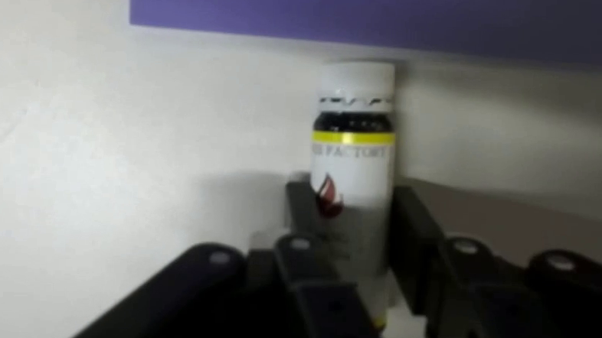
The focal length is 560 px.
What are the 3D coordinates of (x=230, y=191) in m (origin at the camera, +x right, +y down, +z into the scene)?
(-0.023, 0.007, 0.181)

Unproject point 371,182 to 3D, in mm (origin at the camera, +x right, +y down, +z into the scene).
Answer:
(20, 4, 167)

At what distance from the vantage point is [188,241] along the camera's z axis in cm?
18.3

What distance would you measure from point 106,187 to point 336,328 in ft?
0.37

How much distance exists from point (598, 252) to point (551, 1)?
8.1cm

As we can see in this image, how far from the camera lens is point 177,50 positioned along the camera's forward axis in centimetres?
17.3

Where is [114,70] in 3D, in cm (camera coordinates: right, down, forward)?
(-5.9, -3.1, 17.3)

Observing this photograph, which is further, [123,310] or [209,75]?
[209,75]

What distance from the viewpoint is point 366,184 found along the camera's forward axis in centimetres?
16.6

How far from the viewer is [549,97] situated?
0.18 metres

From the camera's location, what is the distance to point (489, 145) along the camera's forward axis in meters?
0.18

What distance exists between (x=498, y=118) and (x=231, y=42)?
8.7cm

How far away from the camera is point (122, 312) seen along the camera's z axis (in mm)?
99

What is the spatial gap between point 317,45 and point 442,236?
0.235 feet

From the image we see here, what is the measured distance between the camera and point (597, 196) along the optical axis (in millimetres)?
187

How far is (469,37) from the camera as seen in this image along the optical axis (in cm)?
17.7

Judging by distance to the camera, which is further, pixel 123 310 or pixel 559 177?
pixel 559 177

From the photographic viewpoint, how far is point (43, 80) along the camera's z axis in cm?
17.2

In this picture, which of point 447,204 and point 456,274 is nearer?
point 456,274

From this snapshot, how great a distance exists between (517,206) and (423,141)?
0.120ft

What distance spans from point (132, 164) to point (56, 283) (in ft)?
0.16
